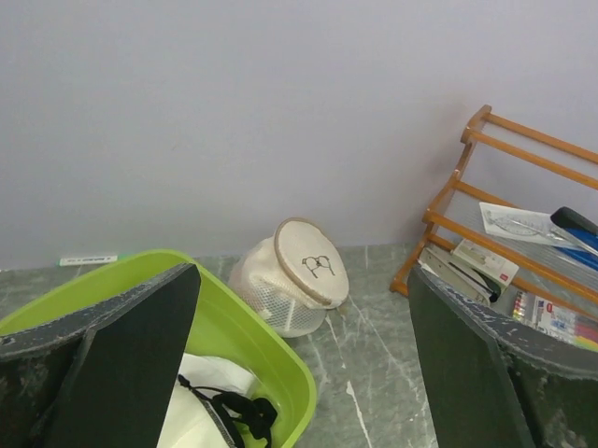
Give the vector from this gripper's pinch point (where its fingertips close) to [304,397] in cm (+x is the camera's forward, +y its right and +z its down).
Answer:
(33.8, 0.6, 19.2)

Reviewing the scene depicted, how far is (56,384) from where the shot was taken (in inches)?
2.87

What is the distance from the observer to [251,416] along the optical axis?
0.491m

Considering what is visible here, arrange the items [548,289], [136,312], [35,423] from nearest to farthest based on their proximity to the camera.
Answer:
[35,423] < [136,312] < [548,289]

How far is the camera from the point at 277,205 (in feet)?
2.287

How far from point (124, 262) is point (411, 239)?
0.539 m

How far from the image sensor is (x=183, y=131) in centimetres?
57.7

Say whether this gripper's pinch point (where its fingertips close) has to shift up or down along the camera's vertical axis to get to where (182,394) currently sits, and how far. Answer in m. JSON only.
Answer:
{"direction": "down", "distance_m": 0.163}

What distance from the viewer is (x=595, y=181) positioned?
1.673ft

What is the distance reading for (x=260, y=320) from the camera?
544mm

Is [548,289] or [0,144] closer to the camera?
[0,144]

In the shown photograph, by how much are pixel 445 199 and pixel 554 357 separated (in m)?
0.627

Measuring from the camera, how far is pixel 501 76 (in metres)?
0.622

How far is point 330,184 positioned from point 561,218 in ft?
1.208

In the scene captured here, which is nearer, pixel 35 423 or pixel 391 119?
pixel 35 423

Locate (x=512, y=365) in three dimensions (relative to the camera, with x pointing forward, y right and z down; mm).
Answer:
(69, 38, 25)

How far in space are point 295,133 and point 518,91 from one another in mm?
377

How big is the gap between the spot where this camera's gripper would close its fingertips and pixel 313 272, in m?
0.478

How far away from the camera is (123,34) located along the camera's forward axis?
48.4cm

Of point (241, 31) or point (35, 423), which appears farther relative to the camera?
point (241, 31)

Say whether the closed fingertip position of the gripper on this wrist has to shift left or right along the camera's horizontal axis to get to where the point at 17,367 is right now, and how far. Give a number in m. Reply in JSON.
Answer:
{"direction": "left", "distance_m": 0.045}

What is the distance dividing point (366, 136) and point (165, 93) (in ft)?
0.998

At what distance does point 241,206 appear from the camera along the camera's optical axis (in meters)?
0.683

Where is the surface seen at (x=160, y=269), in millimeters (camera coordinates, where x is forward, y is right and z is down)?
(625, -211, 69)

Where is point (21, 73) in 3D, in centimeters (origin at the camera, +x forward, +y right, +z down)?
(48.9, -32.7, -17.8)

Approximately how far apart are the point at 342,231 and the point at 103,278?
41.2cm

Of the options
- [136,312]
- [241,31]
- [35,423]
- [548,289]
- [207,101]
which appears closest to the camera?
[35,423]
